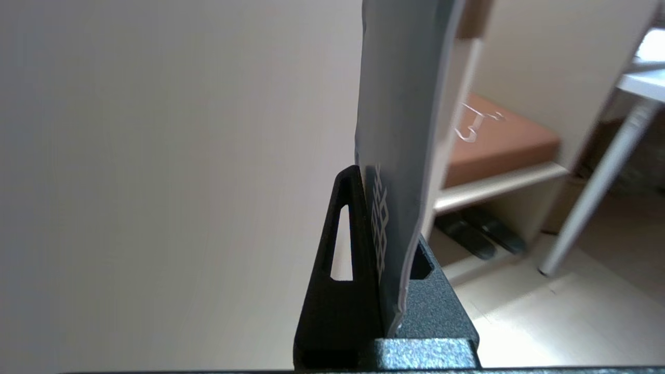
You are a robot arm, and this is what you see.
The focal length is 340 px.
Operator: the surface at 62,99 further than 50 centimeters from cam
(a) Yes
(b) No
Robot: b
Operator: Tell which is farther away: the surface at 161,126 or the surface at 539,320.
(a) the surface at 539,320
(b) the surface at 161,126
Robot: a
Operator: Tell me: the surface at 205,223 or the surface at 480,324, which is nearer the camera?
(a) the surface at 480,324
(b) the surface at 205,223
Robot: b
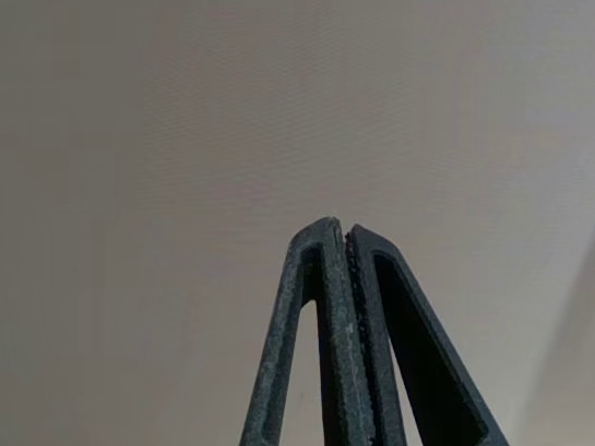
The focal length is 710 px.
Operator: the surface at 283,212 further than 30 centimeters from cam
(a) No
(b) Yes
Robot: b
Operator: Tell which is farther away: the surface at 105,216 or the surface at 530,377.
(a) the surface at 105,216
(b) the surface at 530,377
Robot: b
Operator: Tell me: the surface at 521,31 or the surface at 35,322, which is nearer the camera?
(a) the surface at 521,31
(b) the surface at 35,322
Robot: a
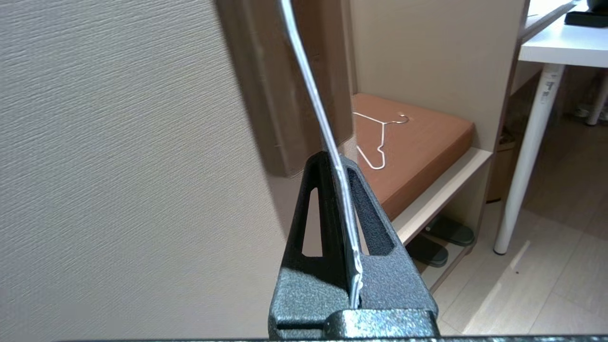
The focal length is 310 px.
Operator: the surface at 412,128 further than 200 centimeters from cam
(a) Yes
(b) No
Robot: b
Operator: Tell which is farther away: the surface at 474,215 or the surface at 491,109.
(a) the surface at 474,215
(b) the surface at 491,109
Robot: a
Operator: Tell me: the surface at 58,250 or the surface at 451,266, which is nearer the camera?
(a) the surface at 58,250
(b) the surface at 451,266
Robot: a
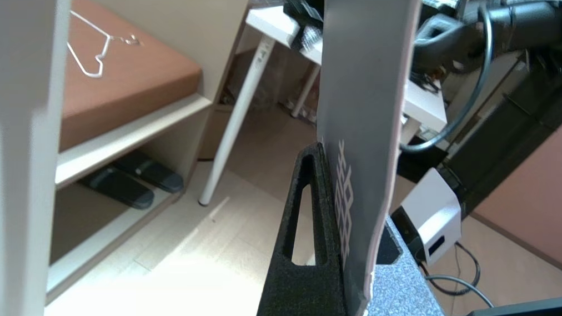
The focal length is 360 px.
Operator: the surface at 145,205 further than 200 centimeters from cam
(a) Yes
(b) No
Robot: b
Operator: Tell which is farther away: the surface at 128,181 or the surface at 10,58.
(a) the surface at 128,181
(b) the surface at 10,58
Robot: a
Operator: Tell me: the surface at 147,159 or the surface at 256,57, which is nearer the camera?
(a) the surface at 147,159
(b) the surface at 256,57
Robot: b
